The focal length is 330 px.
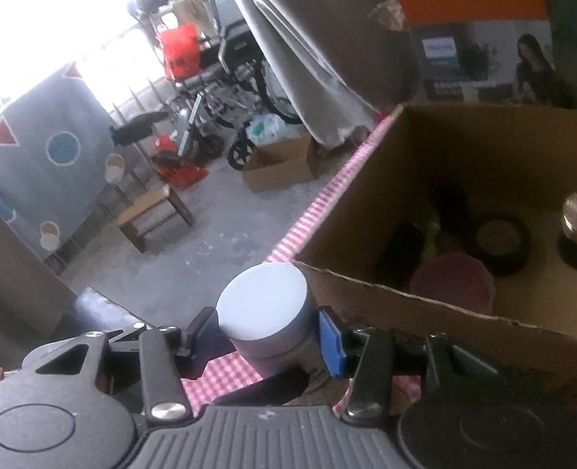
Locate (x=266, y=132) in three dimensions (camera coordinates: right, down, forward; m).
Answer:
(-0.096, -0.473, 1.502)

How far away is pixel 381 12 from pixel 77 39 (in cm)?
175.1

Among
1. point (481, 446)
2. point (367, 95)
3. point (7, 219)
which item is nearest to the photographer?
point (481, 446)

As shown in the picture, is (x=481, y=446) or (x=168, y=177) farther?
(x=168, y=177)

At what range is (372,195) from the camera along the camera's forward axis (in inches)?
10.44

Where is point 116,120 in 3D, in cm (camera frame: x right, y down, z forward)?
(-105.1, -70.5, 178.0)

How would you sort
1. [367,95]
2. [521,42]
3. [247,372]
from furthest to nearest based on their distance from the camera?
[367,95]
[521,42]
[247,372]

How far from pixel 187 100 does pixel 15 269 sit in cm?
122.4

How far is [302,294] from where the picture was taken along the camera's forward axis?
0.133 m

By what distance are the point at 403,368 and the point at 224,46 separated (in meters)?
1.593

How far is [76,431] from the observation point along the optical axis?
0.043 m

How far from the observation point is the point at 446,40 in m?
0.743

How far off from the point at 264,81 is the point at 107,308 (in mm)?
1325

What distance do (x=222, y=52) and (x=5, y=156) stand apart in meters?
1.304

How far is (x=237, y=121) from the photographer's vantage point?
1653 millimetres

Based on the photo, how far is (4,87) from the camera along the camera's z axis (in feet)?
4.088

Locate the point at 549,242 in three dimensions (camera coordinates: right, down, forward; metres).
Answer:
(0.246, 0.007, 0.244)

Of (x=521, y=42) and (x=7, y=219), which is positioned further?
(x=7, y=219)

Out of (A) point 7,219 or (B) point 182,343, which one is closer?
(B) point 182,343

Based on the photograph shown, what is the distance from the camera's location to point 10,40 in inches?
46.41

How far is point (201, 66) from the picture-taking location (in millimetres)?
1534

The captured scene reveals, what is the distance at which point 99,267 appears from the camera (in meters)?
1.531

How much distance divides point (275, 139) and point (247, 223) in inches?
17.78
